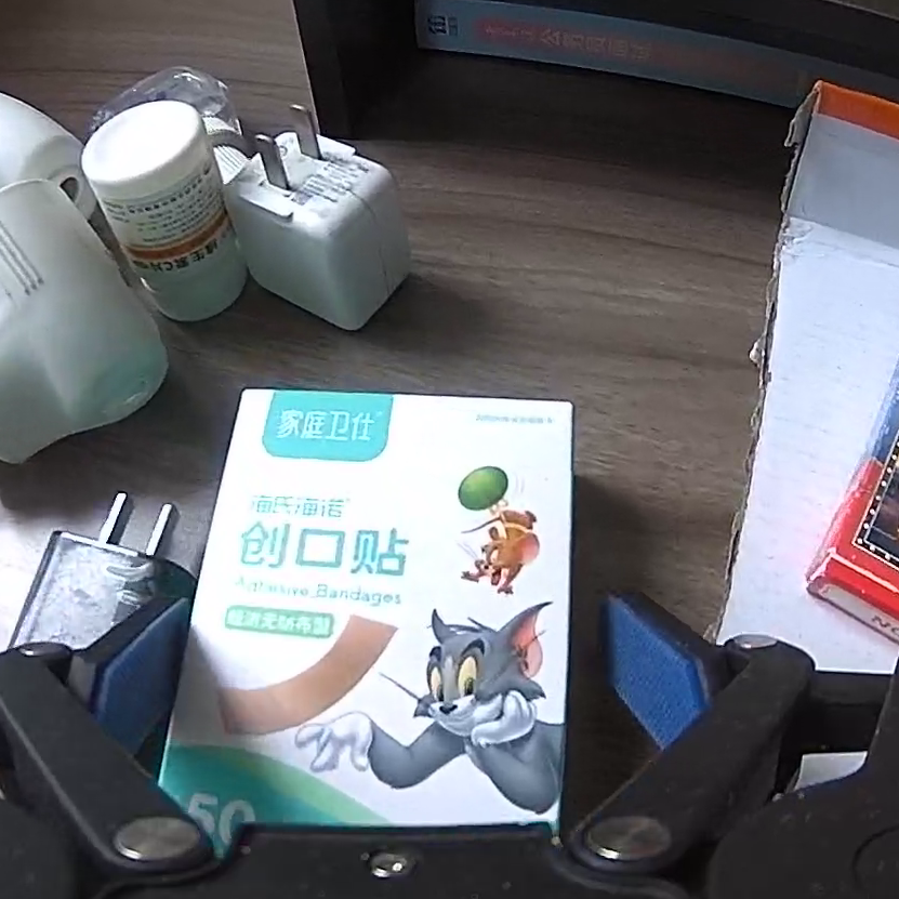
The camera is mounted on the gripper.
If the white charger were moved halfway toward the pill bottle at (166, 210), would it then be left of the pill bottle at (166, 210) in the camera's view?
No.
Which one, the pill bottle at (166, 210) or the white charger, is not the leftmost of the two?
The white charger.
